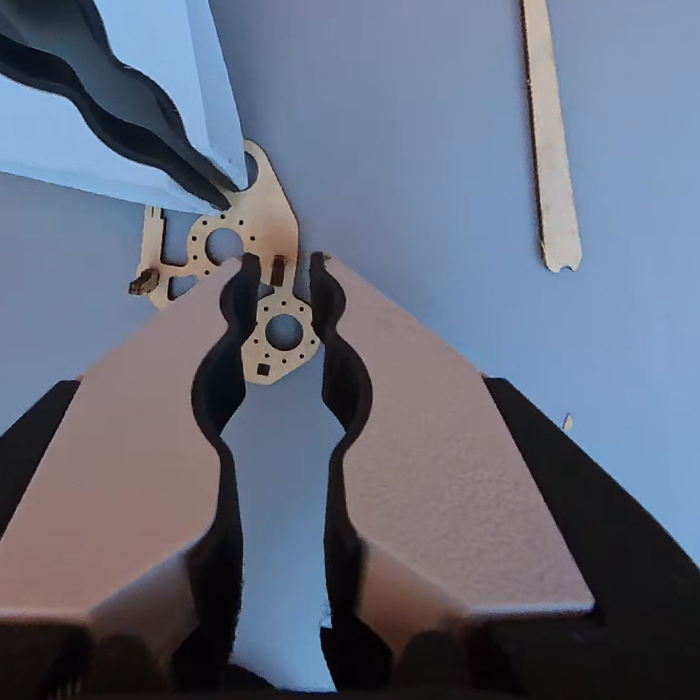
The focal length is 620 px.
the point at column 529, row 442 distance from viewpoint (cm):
9
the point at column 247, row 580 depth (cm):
19
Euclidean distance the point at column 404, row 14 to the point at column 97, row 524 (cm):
13
